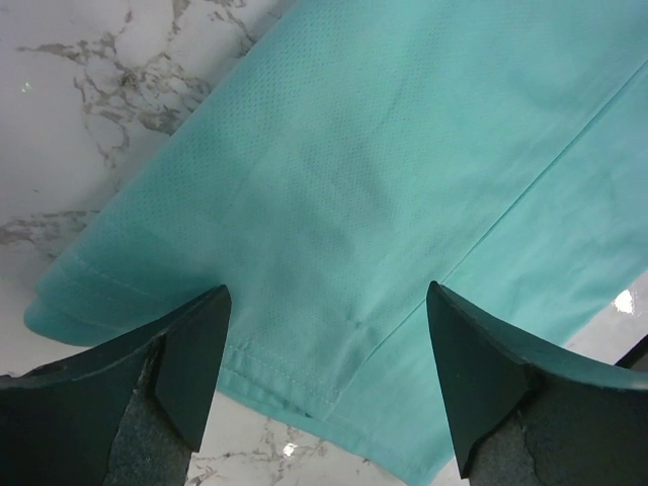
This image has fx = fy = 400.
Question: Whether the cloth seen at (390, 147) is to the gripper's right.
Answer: yes

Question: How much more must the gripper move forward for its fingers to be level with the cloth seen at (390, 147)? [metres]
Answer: It's 0.054 m.

